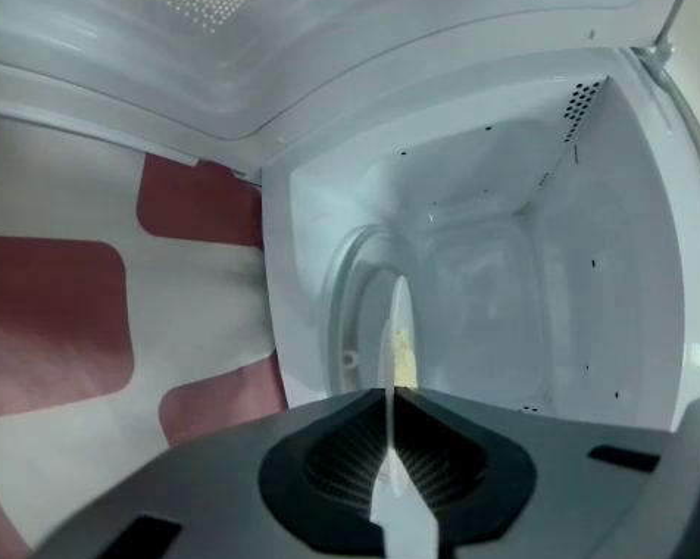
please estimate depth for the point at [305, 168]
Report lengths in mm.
About 125 mm from the camera.
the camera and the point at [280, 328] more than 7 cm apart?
Yep
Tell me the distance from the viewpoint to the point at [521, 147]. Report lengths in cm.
I'd estimate 12.1 cm.
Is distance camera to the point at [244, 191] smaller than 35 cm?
Yep
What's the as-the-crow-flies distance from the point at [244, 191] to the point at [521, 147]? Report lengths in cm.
Around 20.3 cm.
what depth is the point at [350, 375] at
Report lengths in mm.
It's about 138 mm away.
